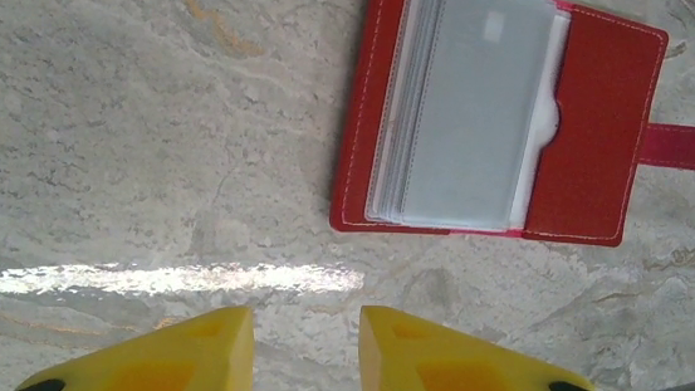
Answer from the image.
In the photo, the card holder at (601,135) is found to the right of the gripper.
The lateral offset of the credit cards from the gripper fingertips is 6.5 centimetres to the right.
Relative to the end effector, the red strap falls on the right.
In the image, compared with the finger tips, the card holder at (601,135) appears higher.
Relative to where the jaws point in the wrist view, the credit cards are 0.6 centimetres up.
